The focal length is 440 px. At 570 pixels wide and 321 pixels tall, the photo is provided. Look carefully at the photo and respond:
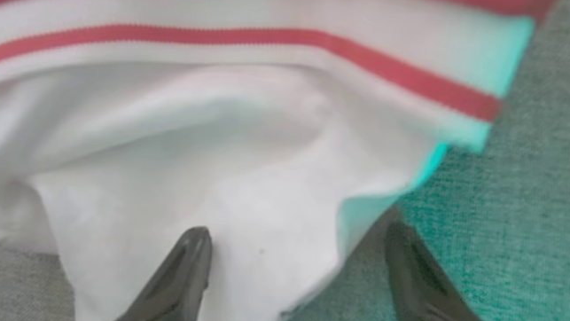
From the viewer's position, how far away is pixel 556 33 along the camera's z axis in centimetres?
11.1

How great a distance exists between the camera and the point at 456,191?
106 millimetres

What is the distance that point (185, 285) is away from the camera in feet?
0.294

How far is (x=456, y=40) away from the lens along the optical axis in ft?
0.267

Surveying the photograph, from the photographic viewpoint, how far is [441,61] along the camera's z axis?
0.270ft
